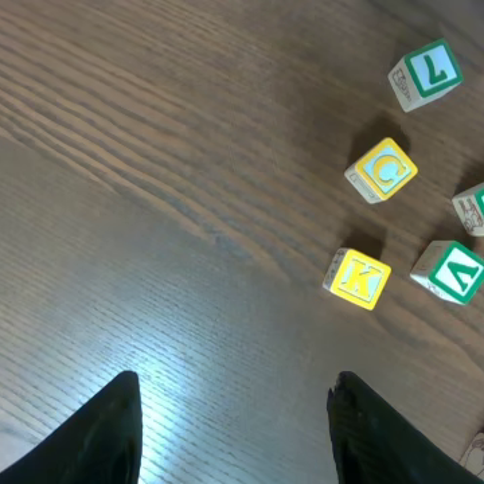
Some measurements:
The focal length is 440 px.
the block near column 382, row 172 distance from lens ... 27.4 centimetres
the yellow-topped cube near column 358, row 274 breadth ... 3.5 centimetres
